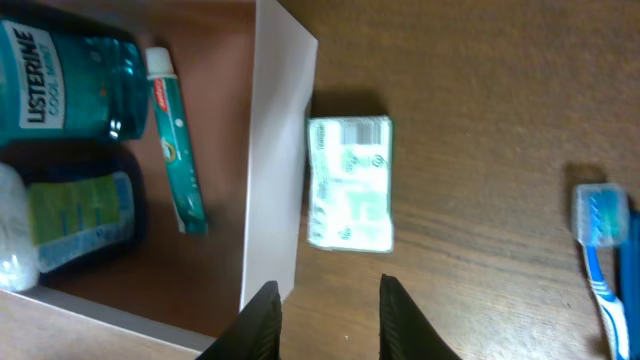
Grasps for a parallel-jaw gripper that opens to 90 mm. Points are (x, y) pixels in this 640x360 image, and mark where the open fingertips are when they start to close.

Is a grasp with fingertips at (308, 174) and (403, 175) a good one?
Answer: Yes

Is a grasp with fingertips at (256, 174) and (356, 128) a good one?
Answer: No

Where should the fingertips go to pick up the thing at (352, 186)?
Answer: [[303, 178], [408, 182]]

